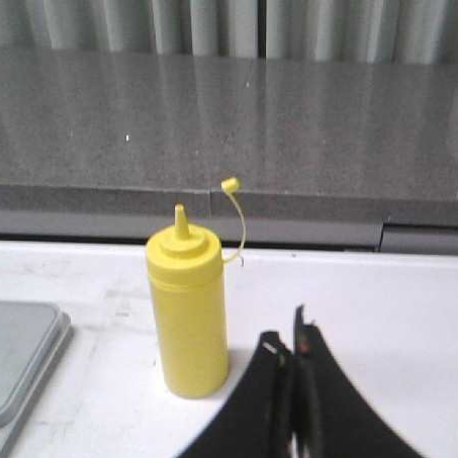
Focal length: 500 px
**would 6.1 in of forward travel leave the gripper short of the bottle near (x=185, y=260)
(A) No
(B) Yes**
(B) Yes

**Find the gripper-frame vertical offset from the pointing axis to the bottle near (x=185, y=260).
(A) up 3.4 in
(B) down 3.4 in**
(B) down 3.4 in

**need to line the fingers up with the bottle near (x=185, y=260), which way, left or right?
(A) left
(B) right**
(A) left

